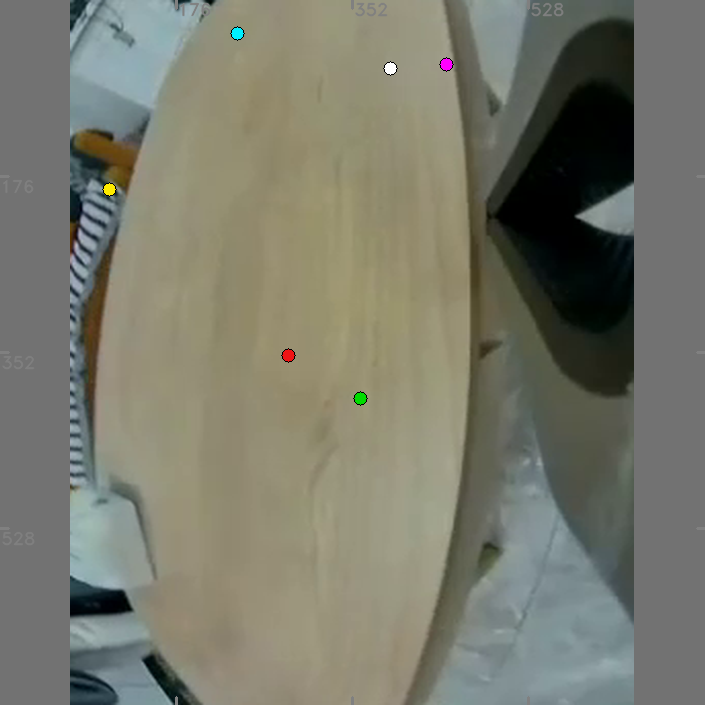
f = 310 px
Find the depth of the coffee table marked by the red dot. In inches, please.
roughly 6.6in
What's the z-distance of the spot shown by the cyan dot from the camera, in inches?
roughly 8.0in
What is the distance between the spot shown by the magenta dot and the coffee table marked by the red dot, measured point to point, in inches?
roughly 6.6in
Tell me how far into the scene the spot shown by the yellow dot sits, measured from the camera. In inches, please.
roughly 36.5in
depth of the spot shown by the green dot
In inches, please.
roughly 5.6in
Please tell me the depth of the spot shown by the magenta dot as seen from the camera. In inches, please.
roughly 3.9in
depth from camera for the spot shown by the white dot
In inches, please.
roughly 4.5in
